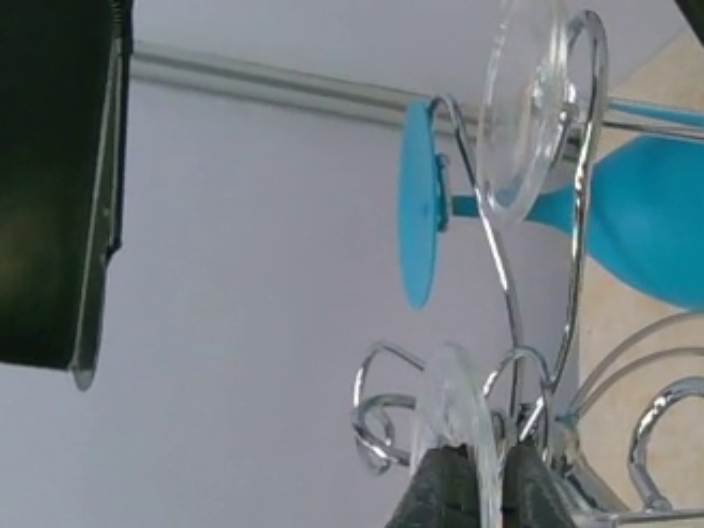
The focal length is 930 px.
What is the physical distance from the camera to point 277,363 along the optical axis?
2.979 feet

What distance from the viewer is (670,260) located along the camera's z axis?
329 mm

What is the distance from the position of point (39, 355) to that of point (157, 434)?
564 mm

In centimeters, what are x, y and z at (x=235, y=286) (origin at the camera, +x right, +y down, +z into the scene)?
(-10.7, 2.3, 91.7)

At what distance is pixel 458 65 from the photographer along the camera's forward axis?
91.1 cm

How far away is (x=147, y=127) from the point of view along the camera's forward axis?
934 millimetres

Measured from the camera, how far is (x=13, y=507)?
827 millimetres

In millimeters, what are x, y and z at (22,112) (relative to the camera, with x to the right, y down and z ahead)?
(-94, -44, 296)

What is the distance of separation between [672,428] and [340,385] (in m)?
0.329

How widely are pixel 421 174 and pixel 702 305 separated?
4.64 inches

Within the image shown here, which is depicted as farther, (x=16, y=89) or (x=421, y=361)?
(x=421, y=361)

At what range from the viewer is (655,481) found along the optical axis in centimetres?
75.0

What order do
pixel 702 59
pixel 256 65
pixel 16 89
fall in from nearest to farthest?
pixel 16 89 < pixel 702 59 < pixel 256 65

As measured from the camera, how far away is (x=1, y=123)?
0.975ft

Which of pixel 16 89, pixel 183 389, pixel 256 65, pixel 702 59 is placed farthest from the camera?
pixel 256 65

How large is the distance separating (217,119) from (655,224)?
680mm

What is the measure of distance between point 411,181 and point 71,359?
12.8 cm

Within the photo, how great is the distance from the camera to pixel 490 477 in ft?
0.399

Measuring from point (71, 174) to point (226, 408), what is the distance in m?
0.608

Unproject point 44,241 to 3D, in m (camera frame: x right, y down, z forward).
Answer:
(-0.093, -0.006, 0.308)

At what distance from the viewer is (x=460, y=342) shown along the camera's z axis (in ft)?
3.139

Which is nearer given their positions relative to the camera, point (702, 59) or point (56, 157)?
point (56, 157)

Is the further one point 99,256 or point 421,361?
point 421,361
